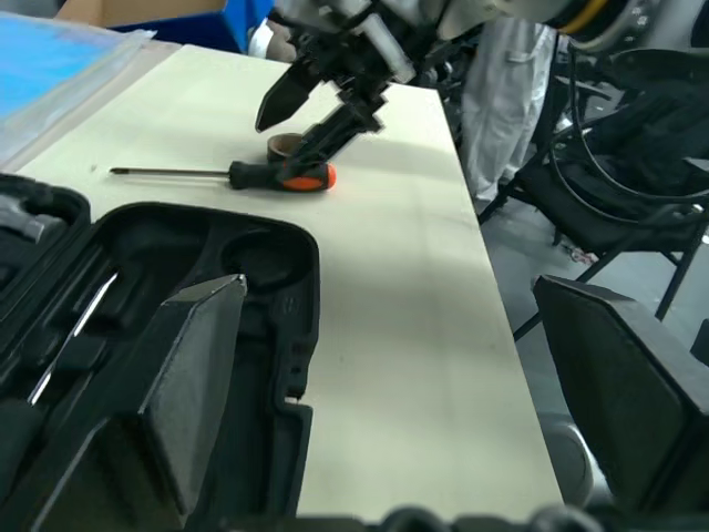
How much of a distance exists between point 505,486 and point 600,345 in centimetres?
16.0

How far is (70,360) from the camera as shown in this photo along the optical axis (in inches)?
7.67

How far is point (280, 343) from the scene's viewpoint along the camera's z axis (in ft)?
0.750

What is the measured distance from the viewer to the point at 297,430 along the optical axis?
7.50 inches

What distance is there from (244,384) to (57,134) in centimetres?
32.8

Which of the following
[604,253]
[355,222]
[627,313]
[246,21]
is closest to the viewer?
[627,313]

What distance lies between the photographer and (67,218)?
27.3cm

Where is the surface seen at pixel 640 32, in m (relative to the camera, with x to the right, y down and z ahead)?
(0.170, -0.139, 0.253)

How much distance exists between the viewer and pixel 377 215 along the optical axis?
370 millimetres

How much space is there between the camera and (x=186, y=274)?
0.843ft

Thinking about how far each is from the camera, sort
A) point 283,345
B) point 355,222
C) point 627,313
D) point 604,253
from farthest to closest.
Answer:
1. point 604,253
2. point 355,222
3. point 283,345
4. point 627,313

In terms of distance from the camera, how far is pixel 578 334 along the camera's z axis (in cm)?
8.4

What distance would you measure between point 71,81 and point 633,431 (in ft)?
1.881

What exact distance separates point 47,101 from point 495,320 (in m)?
0.460

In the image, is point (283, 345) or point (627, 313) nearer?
point (627, 313)

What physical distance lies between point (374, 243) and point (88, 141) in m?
0.277

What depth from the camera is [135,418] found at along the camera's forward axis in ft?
0.187

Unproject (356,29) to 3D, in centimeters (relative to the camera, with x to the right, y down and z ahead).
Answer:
(0.3, -14.4, 26.1)

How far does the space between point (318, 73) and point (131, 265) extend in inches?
7.06

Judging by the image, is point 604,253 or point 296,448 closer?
point 296,448

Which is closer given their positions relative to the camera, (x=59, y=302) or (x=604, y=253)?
(x=59, y=302)

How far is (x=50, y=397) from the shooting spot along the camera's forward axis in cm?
18.5

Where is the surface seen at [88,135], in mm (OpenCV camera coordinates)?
(-241, -122, 397)
